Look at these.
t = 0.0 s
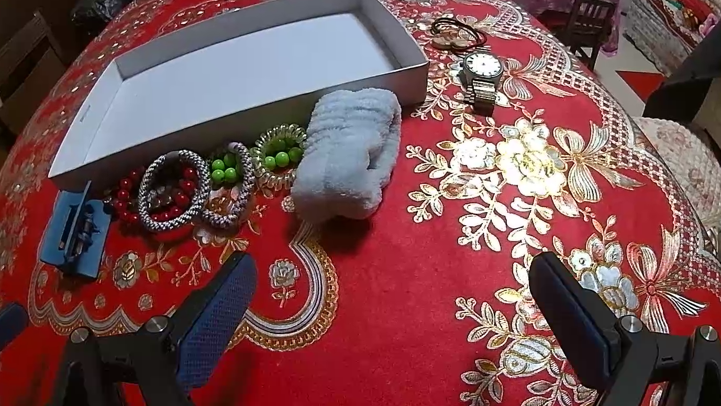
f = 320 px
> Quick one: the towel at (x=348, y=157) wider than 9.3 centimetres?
No.
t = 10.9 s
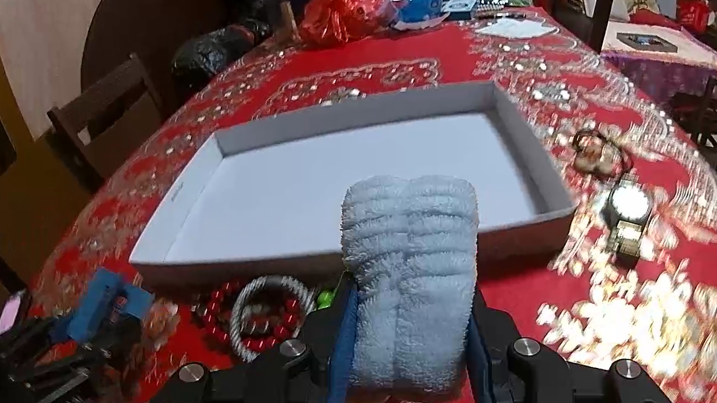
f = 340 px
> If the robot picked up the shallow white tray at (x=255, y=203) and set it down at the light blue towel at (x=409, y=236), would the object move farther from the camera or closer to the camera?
Closer.
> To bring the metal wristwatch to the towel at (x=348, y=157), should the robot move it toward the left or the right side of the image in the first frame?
Left.
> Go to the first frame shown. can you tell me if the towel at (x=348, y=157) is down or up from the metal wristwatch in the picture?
Down.
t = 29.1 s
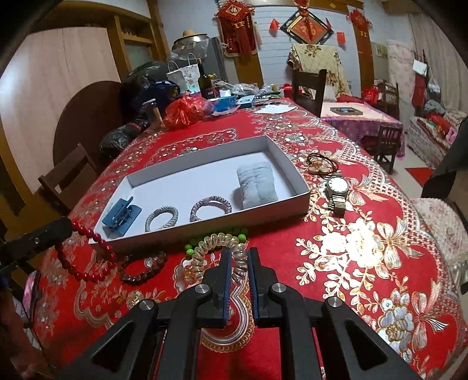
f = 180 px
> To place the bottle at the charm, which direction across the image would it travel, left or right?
Right.
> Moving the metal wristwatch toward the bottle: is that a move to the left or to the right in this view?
Left.
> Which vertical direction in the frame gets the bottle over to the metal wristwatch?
Down.
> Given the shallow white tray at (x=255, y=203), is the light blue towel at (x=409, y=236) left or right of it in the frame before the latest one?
Right.
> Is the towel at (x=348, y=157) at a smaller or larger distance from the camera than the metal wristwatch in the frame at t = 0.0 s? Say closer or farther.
Closer.
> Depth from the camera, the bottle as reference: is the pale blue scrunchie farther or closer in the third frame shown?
Closer.
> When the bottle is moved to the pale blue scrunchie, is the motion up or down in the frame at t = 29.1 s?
Down.
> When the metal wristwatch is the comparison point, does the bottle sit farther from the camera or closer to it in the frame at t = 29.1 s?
Farther.
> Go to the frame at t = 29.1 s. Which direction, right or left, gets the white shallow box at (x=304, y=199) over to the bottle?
Left.
